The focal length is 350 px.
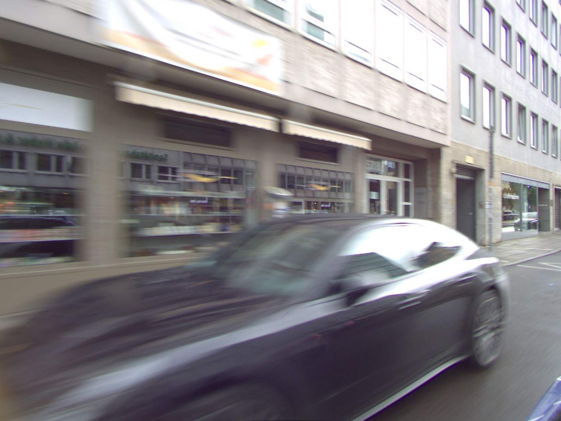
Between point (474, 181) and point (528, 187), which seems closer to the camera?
point (474, 181)

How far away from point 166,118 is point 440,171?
30.3ft

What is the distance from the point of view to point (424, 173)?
11.8 m

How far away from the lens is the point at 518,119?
16.4m

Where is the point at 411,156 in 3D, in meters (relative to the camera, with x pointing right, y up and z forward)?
(4.44, 1.75, 11.64)

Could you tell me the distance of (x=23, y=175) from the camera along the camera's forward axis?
10.1 meters

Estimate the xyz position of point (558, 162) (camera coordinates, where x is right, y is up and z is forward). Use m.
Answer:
(17.01, 2.79, 20.87)

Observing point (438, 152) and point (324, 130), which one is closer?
point (324, 130)

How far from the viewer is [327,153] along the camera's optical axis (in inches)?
373

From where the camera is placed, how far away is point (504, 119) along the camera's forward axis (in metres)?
16.3

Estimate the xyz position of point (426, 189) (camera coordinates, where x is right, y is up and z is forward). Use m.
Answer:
(4.99, 0.68, 11.75)

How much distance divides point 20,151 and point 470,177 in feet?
50.6

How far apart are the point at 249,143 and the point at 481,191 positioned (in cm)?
1120

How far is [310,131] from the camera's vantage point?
7633 millimetres

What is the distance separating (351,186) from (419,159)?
13.3 ft

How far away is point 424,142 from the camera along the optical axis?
1110cm

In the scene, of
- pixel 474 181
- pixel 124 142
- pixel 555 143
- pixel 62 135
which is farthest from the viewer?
pixel 555 143

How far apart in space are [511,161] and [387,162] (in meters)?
7.13

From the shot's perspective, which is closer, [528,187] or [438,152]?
[438,152]

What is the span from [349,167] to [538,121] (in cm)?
1613

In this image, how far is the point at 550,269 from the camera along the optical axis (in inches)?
333

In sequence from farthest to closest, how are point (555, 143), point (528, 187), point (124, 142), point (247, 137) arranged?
point (555, 143) > point (528, 187) > point (247, 137) > point (124, 142)

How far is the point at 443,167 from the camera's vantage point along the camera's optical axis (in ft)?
38.1
